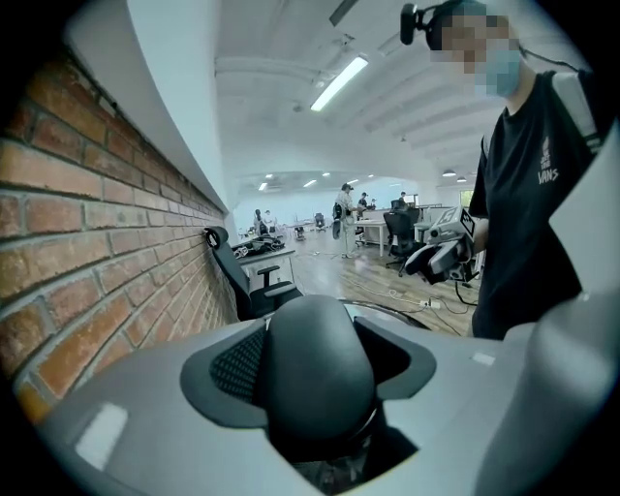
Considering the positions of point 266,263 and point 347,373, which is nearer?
point 347,373

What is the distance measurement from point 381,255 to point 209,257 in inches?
126.98

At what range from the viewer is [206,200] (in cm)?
121.7

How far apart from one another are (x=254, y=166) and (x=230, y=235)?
55.84 inches

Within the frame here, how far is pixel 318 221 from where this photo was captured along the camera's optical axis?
5.676 metres

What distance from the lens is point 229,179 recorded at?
2373mm

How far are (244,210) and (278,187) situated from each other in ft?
5.061

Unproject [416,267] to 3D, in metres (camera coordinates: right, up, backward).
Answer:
(0.233, -0.043, -0.276)

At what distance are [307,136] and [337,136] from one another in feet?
2.745

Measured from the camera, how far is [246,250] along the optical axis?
1626 mm

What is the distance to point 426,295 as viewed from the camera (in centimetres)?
153.2

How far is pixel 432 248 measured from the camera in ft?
0.913

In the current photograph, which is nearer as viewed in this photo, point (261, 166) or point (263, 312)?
point (263, 312)

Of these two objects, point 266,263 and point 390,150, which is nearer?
point 266,263

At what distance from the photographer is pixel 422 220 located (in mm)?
2071

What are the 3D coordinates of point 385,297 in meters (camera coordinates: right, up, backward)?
(0.993, -0.653, -1.732)

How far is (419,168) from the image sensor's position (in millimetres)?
4017

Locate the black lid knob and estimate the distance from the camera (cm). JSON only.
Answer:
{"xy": [315, 369], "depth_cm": 6.7}
